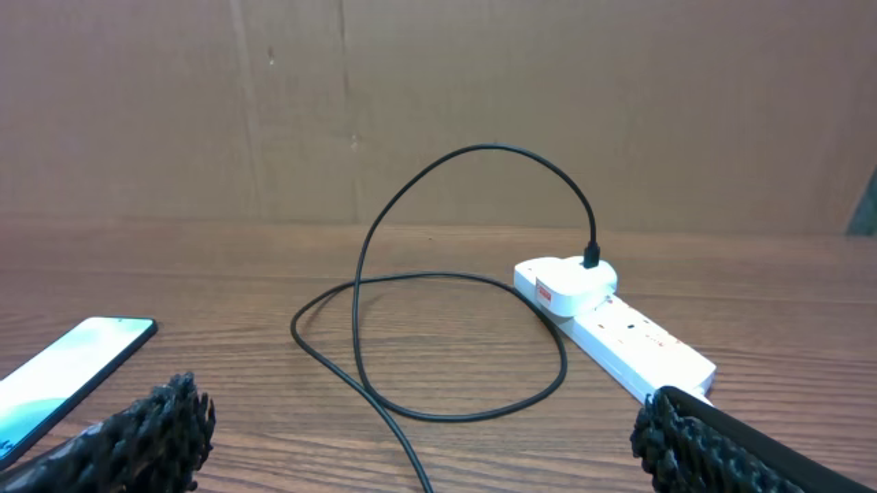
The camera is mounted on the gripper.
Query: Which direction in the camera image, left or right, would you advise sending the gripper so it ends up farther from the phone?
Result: right
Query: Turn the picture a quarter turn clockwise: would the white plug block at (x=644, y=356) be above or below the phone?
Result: below
